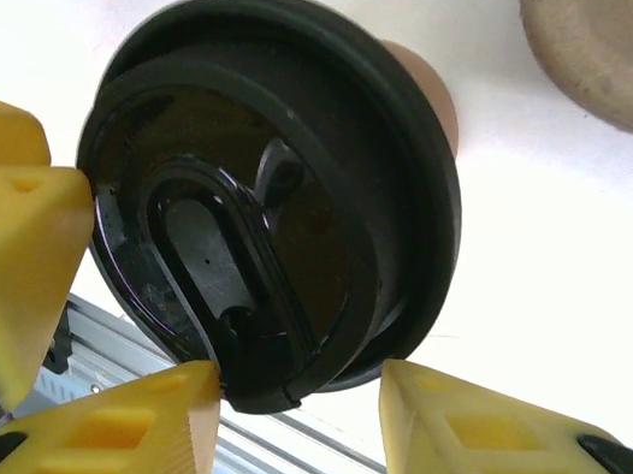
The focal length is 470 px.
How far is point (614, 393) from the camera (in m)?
0.17
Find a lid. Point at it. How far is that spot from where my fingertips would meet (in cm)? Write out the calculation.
Where the fingertips would meet: at (300, 384), depth: about 9.4 cm
Lid: at (267, 161), depth: about 7.4 cm
Ahead = object depth - fingertip depth = 7.4 - 9.4 = -2.0 cm
Right of the fingertips: about -0.5 cm
Down from the fingertips: about -4.2 cm
Total distance = sqrt(ahead^2 + right^2 + down^2) = sqrt((-2.0)^2 + (-0.5)^2 + (-4.2)^2) = 4.7 cm
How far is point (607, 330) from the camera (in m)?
0.16
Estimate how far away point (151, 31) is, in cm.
8.7
